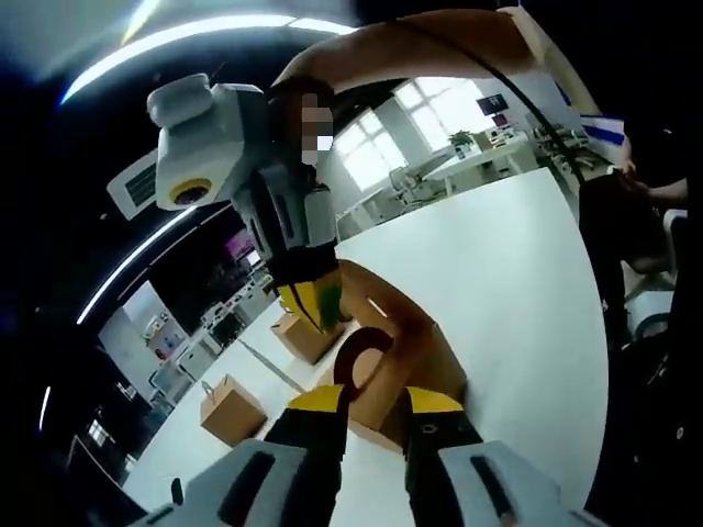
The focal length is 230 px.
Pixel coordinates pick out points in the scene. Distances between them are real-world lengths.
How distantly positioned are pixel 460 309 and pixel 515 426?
187 millimetres

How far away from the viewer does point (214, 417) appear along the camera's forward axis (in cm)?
26.7

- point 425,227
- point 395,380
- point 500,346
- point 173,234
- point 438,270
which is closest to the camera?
point 395,380

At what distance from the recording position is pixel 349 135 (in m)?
4.716

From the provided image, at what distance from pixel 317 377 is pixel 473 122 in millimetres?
4738

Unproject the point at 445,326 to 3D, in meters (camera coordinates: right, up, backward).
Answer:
(0.102, -0.058, -0.295)

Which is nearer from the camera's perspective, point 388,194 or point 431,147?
point 431,147

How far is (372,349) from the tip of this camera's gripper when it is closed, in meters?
0.061

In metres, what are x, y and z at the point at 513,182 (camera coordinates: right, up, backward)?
(0.466, 0.322, -0.589)

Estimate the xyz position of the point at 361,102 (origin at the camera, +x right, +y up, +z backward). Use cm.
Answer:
(-14.4, 385.6, -385.5)

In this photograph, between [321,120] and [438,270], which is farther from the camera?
[438,270]

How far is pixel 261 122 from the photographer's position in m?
0.095

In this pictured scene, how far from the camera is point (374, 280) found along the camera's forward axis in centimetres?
18.1

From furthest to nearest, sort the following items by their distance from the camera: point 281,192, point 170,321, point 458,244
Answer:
point 170,321
point 458,244
point 281,192

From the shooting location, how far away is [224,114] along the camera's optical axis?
7.7 centimetres

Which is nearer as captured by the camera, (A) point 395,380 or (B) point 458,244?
(A) point 395,380

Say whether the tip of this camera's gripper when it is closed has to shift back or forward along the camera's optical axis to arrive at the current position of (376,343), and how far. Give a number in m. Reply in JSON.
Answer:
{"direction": "forward", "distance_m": 0.058}

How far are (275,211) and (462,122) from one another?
4751mm

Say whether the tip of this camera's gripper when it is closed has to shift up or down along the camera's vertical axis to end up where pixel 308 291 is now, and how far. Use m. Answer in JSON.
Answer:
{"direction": "up", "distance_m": 0.045}

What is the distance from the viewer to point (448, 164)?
7.182 feet

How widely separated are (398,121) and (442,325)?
507.7cm

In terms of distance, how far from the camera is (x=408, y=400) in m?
0.103

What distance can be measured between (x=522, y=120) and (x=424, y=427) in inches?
179.44

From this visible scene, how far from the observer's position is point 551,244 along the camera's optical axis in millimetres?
276

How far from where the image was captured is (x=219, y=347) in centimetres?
268.8

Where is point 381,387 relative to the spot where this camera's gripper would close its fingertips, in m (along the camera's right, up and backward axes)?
(0.012, -0.021, -0.025)

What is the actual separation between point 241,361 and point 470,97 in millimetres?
4907
